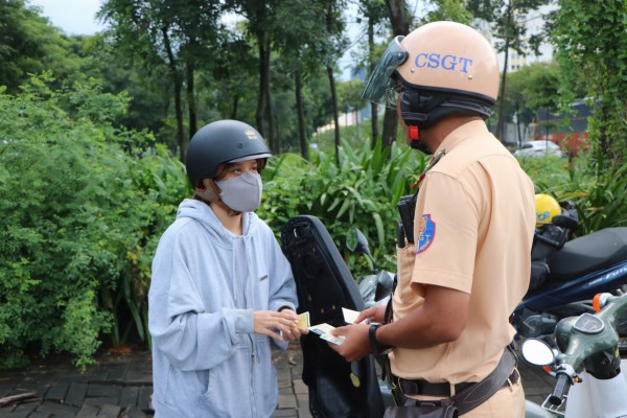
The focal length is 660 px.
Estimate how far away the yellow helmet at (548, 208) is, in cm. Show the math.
Edge pixels: (540, 193), (540, 226)
True size ≈ 21.8 cm
Size in the image = 226 − 193 = 33 px
Depth = focal length × true size ÷ size in the image = 660 × 21.8 ÷ 33 = 436.0 cm
